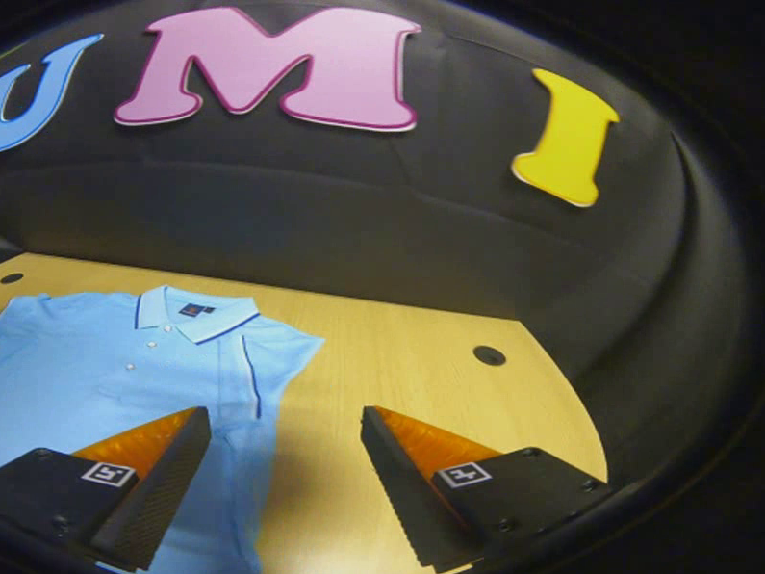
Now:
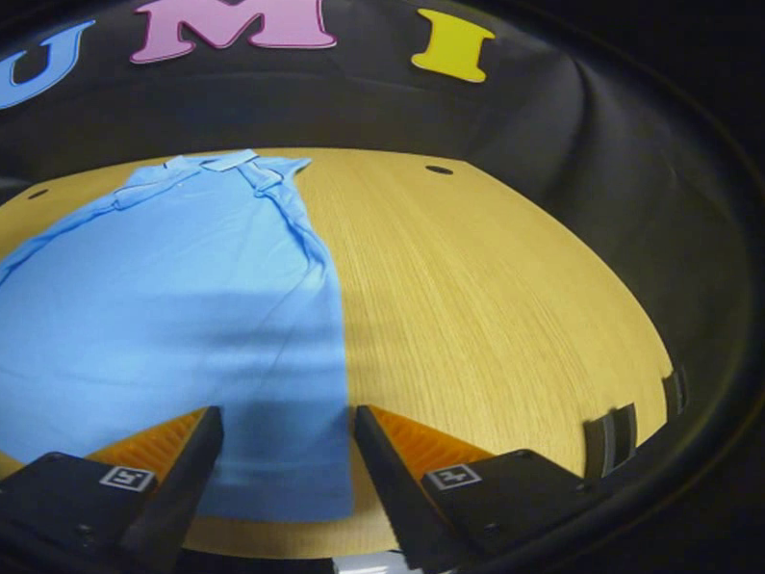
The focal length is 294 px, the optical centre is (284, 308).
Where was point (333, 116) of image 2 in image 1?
[379, 260]
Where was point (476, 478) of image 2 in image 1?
on the gripper
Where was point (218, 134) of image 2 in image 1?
[221, 259]
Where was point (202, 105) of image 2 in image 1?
[202, 213]
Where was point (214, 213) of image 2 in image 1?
hidden
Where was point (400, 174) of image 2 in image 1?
[445, 389]
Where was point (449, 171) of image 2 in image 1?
[506, 359]
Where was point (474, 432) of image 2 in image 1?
out of view
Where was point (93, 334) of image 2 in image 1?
out of view
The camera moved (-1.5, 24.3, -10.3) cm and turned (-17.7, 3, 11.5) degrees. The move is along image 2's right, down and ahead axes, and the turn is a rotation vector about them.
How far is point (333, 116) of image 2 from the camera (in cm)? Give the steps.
Match in image 1: (379, 260)
Lens distortion: too large to triangulate
Depth: about 49.5 cm
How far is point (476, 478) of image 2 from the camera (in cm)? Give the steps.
Match in image 1: it moves with the camera, so can't triangulate
Depth: about 6.0 cm
